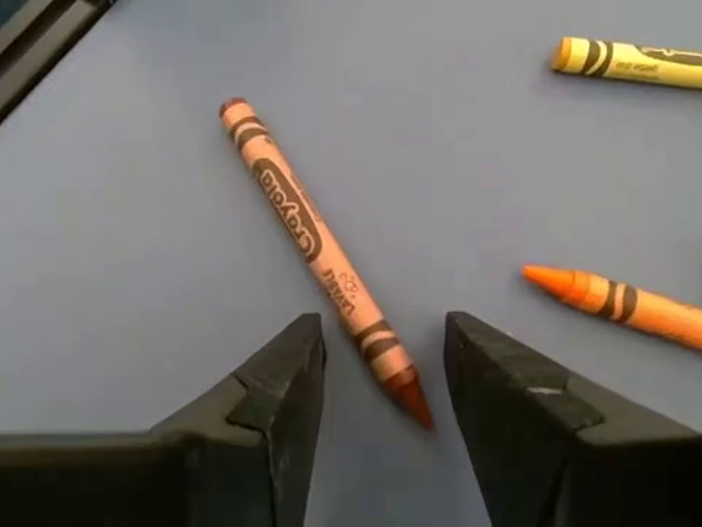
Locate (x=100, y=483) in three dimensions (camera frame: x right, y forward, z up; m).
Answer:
(-0.019, 0.034, -0.016)

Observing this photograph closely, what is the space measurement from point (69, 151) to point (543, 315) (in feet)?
0.378

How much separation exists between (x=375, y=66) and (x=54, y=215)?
0.278 feet

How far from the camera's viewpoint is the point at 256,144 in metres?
0.106

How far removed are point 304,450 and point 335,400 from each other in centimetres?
1.4

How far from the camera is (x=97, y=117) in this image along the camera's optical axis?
11.4cm

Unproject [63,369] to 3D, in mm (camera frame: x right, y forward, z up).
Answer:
(-60, 96, -22)

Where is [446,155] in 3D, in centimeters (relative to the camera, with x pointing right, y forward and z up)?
(2.3, 11.3, 2.5)

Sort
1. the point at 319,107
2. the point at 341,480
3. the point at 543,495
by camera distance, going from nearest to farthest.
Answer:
the point at 543,495
the point at 341,480
the point at 319,107

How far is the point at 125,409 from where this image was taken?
0.310 ft

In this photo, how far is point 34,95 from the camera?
116mm

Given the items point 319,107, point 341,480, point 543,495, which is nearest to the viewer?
point 543,495

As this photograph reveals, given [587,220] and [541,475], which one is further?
[587,220]

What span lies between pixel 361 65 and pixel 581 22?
0.194 ft

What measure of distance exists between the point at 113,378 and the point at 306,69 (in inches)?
3.34

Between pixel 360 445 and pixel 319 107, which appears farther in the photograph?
pixel 319 107

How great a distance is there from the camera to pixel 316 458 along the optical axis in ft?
0.305

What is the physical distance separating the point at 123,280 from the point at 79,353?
0.017 m

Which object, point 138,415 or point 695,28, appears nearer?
point 138,415

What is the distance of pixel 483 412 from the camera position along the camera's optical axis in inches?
3.31

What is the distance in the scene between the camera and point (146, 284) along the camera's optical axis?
10.2 centimetres

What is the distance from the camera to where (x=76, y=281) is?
4.01 inches

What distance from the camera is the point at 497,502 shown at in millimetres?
81
